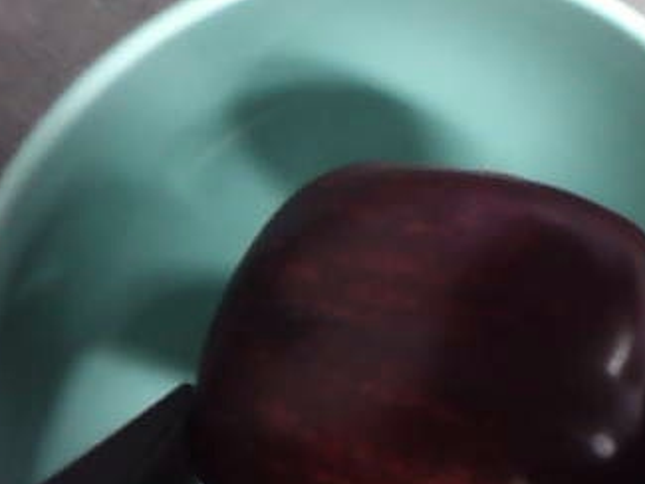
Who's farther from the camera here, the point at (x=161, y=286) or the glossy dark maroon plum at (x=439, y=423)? The point at (x=161, y=286)
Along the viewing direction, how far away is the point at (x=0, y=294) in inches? 5 inches
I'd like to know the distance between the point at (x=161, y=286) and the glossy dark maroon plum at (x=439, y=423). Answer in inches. 3 inches
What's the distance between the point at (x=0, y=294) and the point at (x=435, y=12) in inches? 3 inches
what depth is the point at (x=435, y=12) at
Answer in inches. 6 inches
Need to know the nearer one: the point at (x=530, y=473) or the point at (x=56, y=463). The point at (x=530, y=473)
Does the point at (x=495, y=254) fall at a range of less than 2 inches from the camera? No
